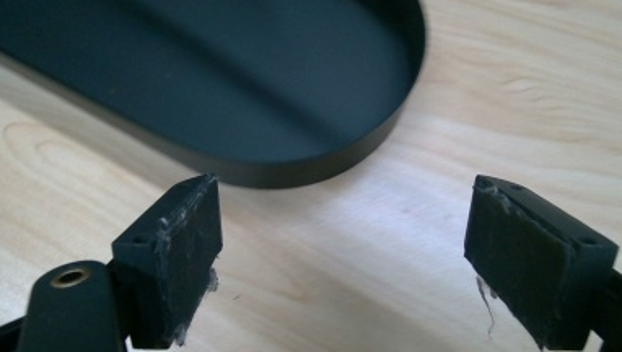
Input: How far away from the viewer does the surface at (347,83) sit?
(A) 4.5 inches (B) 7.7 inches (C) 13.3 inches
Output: (B) 7.7 inches
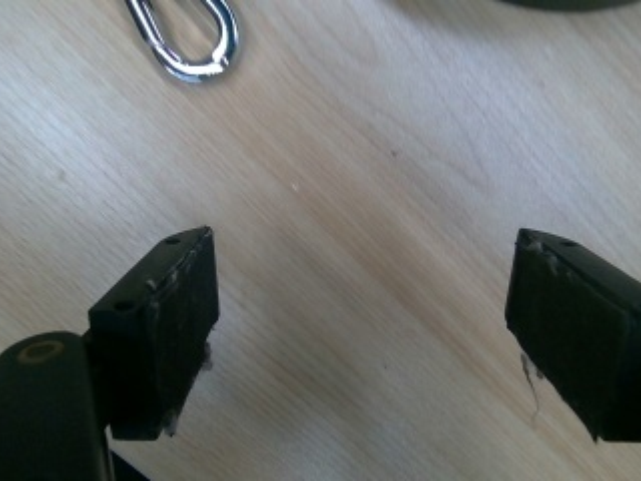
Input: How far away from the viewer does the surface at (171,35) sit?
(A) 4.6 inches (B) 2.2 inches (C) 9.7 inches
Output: (A) 4.6 inches
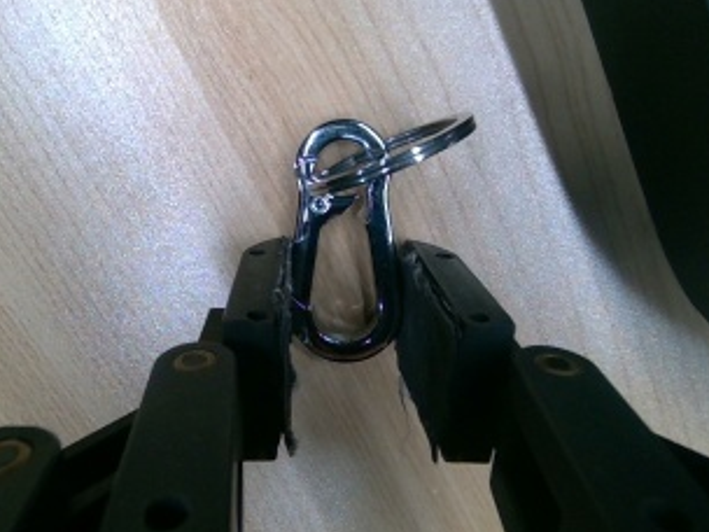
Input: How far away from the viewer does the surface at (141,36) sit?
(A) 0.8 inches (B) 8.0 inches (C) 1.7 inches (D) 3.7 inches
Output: (D) 3.7 inches
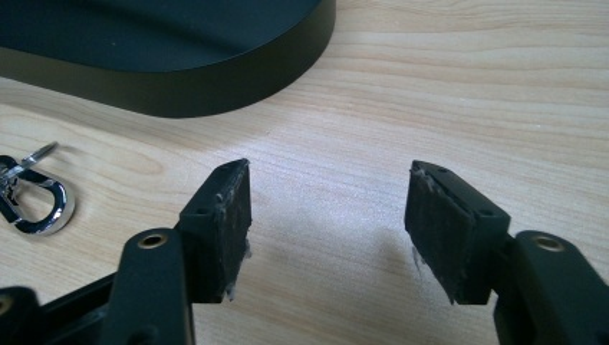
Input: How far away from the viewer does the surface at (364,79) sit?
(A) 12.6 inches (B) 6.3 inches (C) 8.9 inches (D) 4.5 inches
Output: (B) 6.3 inches
